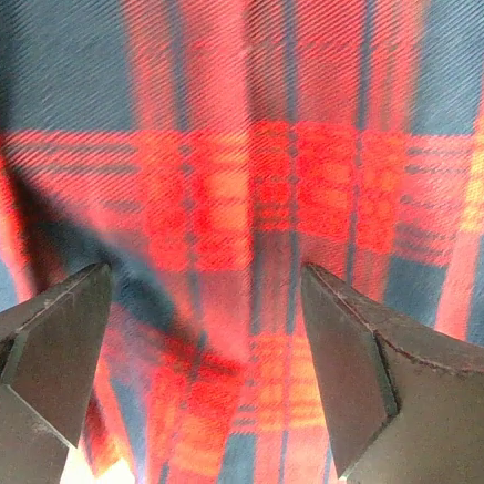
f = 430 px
Prompt: Along the approach direction, how far must the gripper still advance to reach the plaid @ (199, 121), in mm? No need to be exact.
Response: ~16 millimetres

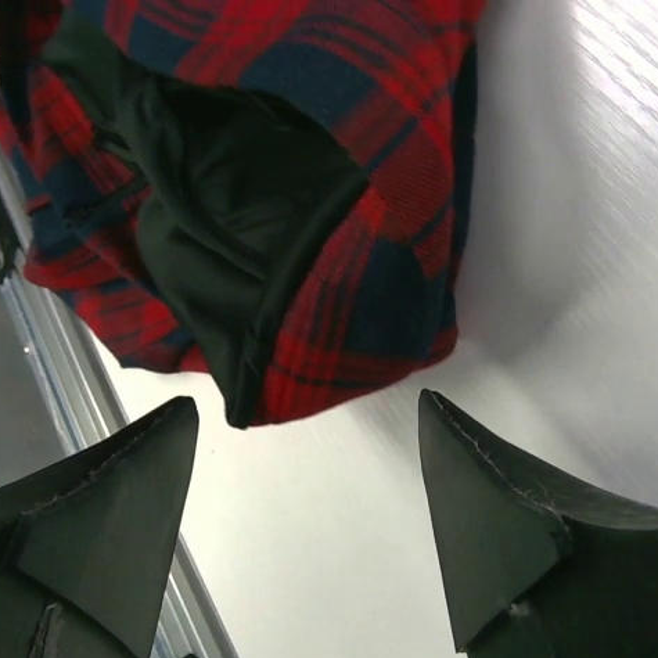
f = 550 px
Prompt: Along the approach direction, how far must the gripper still advance to reach the plaid @ (370, 68), in mm? No need to be exact.
Response: ~49 millimetres

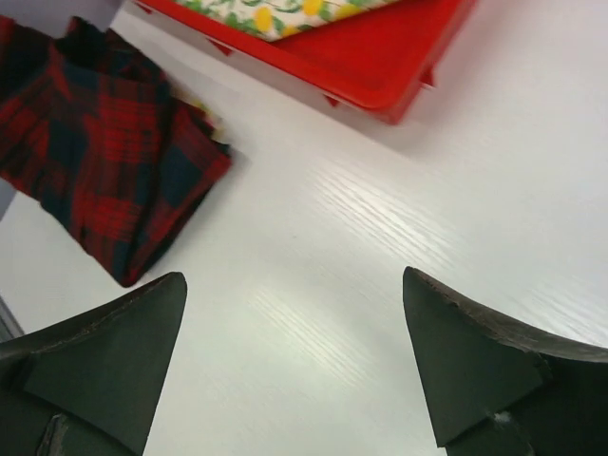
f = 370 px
Prompt: Along the approach direction, how far must the gripper still advance to reach the plaid @ (119, 159), in mm? No need to be exact.
Response: ~176 millimetres

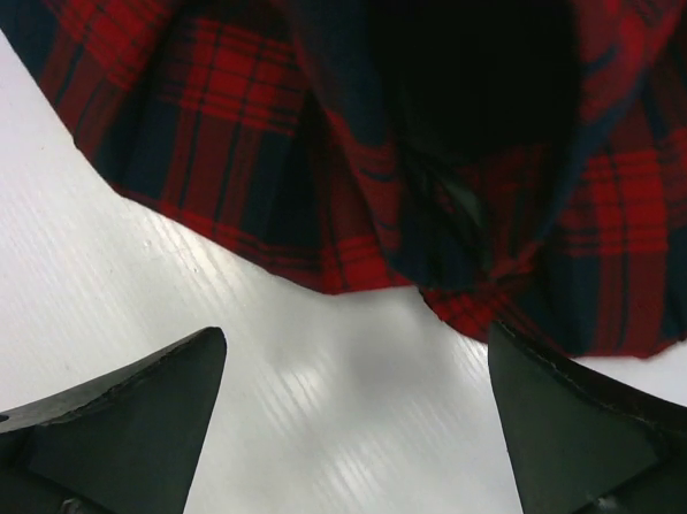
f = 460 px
Prompt: Along the approach direction, how far must the gripper still advance to reach the plaid @ (231, 113), in mm? No need to be exact.
Response: ~99 millimetres

